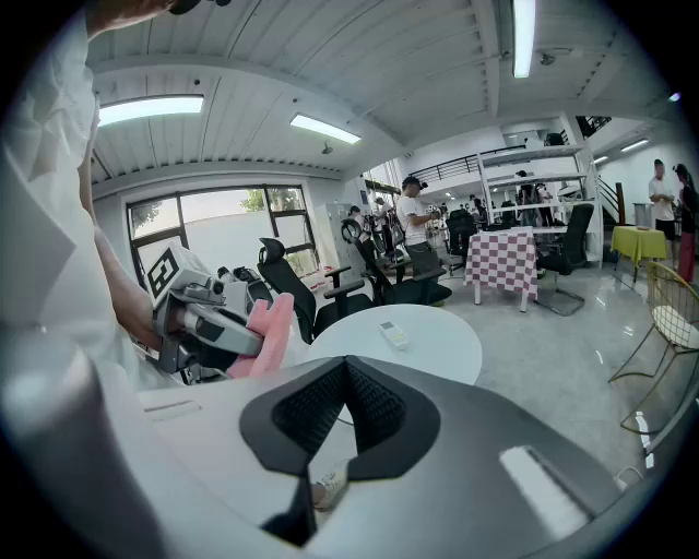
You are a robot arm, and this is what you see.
The direct distance between the surface at (465, 226) and the surface at (319, 273) works out to 3.3 m.
Between the surface at (305, 161) and the surface at (388, 129), the one that comes first in depth is the surface at (388, 129).
The photo places the surface at (288, 186) at a depth of 3.5 m.
From where the picture was taken, the surface at (319, 273) is about 3.7 m away.
The z-distance from the camera to the surface at (435, 363) is 0.3 m.
Measured point to point, the surface at (305, 161) and the surface at (435, 363) are 4.1 m apart.
From where the picture was taken, the surface at (465, 226) is about 2.8 m away.
